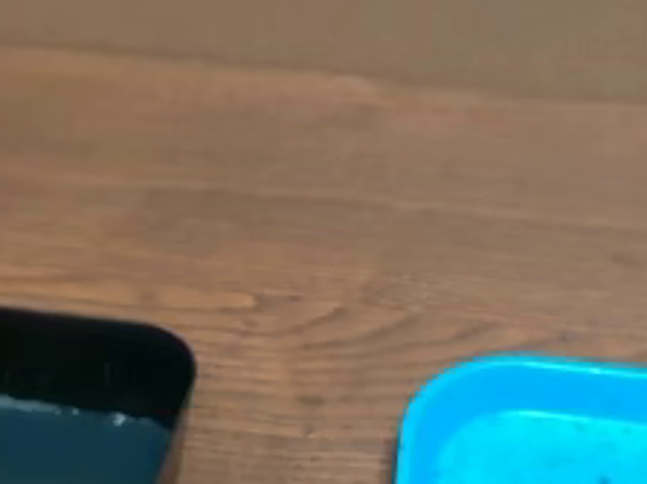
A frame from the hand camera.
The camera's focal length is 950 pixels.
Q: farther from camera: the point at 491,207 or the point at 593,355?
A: point at 491,207
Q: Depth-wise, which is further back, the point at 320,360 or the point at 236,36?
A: point at 236,36
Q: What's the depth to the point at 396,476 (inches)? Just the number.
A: 11.9
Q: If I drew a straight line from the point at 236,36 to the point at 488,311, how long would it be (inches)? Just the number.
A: 11.5
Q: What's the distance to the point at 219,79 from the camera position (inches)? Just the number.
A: 23.5
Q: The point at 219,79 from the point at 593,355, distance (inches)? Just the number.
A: 12.4
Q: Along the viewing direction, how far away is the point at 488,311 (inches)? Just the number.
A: 15.9
